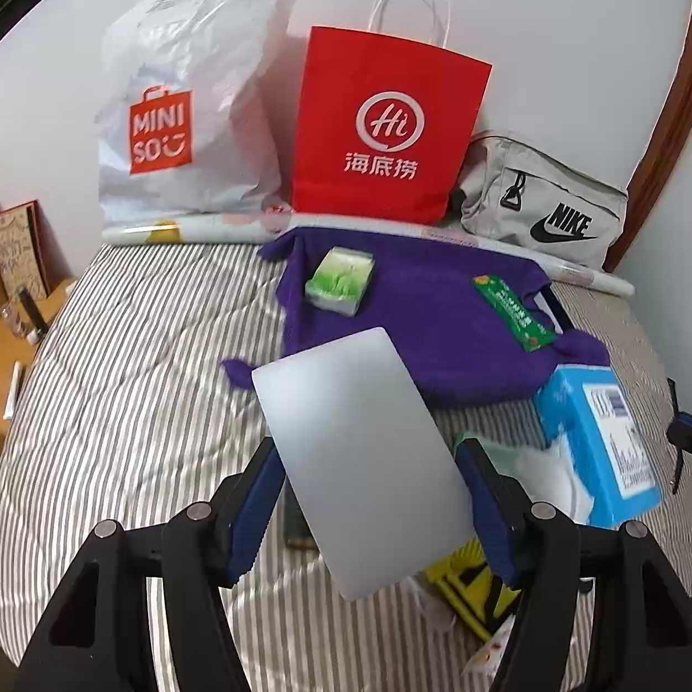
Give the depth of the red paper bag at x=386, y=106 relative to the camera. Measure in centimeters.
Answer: 33.1 centimeters.
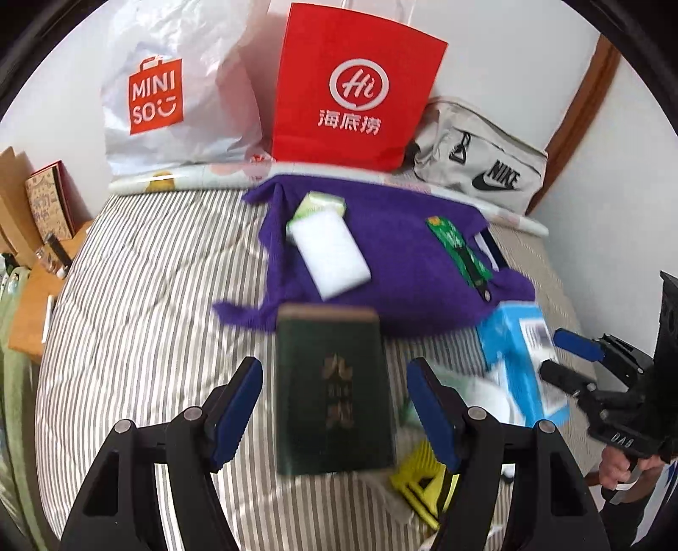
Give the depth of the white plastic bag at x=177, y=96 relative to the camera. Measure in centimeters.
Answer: 19.9 centimeters.
